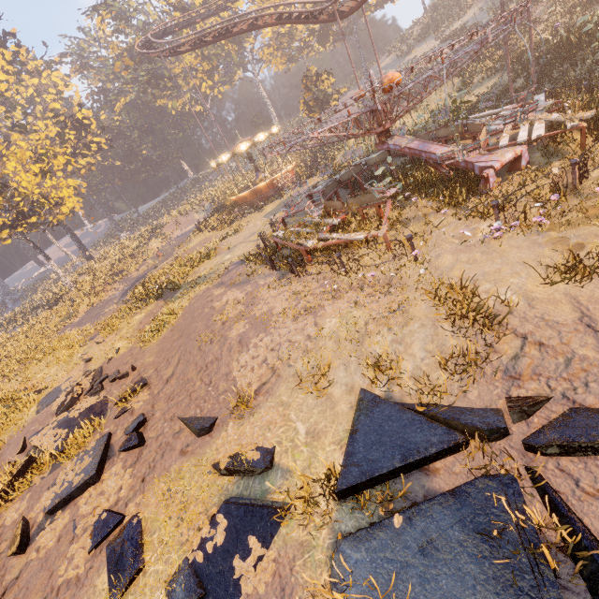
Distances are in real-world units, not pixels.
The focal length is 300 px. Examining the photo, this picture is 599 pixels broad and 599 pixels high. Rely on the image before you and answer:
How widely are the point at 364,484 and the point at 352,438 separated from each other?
68cm

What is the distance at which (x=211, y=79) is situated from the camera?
53.9 meters

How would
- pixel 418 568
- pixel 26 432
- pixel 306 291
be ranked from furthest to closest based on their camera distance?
pixel 26 432, pixel 306 291, pixel 418 568

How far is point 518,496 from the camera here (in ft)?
10.4

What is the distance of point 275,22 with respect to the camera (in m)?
24.8

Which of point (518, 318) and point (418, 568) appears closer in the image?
point (418, 568)

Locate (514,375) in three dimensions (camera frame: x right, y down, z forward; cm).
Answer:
(327, 116, 455)

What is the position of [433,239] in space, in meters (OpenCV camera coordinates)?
(3.75, -1.68, 8.36)

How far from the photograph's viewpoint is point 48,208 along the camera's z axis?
27266 mm

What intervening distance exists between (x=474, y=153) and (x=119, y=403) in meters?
13.0

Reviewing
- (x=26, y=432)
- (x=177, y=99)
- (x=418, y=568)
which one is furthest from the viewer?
(x=177, y=99)

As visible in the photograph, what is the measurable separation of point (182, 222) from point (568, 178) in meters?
45.5

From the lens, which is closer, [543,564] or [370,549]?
[543,564]

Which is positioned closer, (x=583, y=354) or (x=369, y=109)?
(x=583, y=354)

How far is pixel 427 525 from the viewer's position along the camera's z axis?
342cm

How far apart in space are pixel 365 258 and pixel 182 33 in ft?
204

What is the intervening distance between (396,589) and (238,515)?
2.53m

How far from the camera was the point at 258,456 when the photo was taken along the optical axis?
538 centimetres

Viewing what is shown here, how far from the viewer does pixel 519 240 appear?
6.66m

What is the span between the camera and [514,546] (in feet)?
9.75

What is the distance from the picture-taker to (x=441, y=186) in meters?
10.8

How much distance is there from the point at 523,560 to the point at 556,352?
2.87 metres

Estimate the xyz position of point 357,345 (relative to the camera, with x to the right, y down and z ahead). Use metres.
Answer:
(1.24, 1.00, 6.44)
